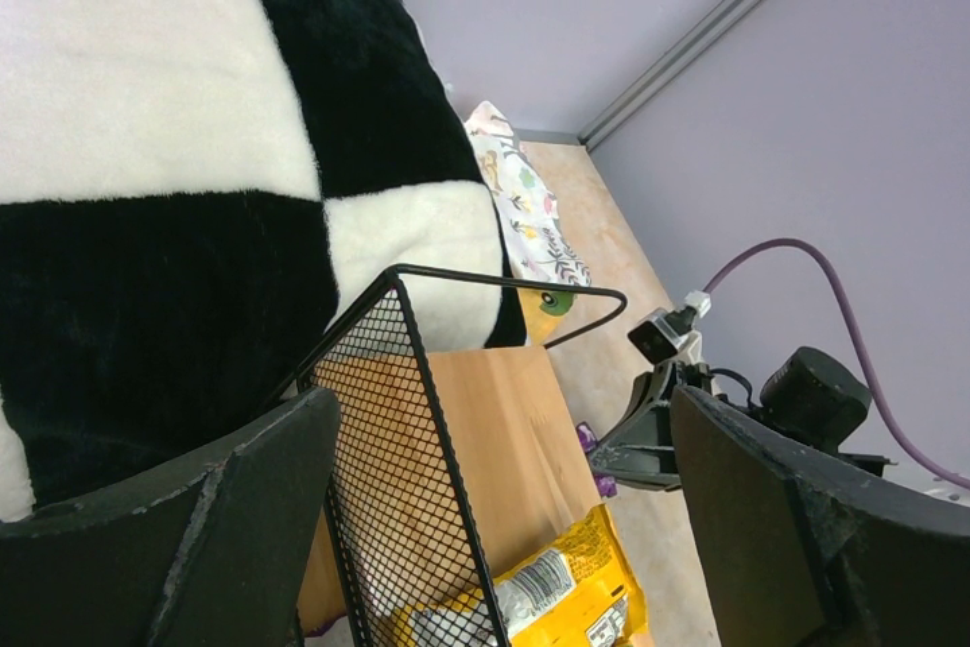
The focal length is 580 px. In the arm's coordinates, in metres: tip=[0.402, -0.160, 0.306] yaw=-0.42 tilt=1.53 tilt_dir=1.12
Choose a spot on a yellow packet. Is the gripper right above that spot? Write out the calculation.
Yellow packet: at (570, 596)
Going straight down, the gripper lands at: (322, 523)
Gap right in the image ~ 0.105 m
Gap up in the image ~ -0.017 m
Image right, in the arm's axes = (cos(yaw), sin(yaw)) = (cos(-0.42), sin(-0.42)) = (0.913, -0.408)
Image up, in the arm's axes = (-sin(yaw), cos(yaw)) = (0.408, 0.913)
Move = gap right * image right + gap up * image up = 0.105 * (0.913, -0.408) + (-0.017) * (0.408, 0.913) = (0.089, -0.058) m
Goal = tip + move = (0.402, -0.160) + (0.089, -0.058) = (0.491, -0.218) m
Distance to move = sqrt(0.089**2 + (-0.058)**2) = 0.106 m
Lined up (within 0.02 m)? 0.106 >= 0.02, so no
